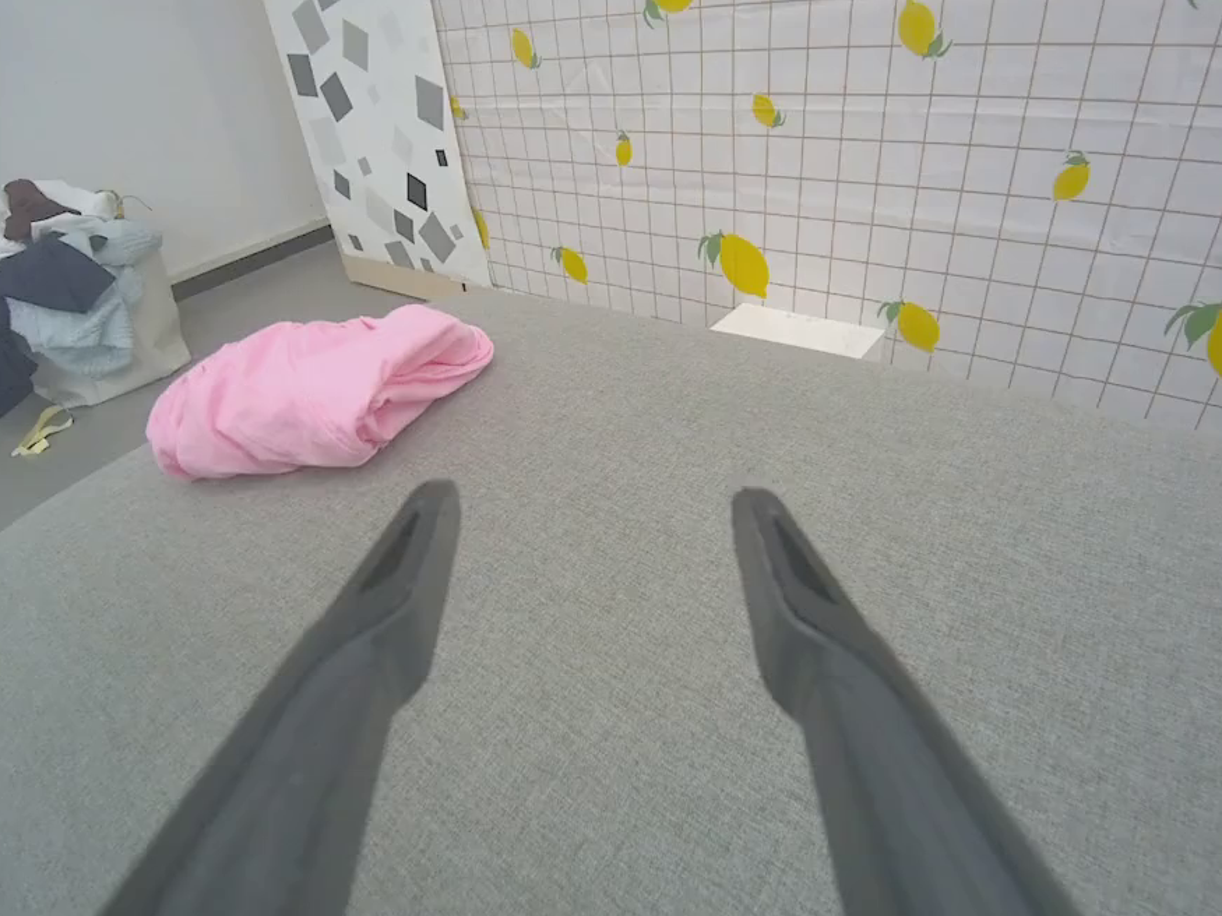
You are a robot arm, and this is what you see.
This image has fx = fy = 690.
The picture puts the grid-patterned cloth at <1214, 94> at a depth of 61.5cm.
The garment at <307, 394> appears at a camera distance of 38.4cm.
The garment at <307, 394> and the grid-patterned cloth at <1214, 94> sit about 82.8cm from each other.
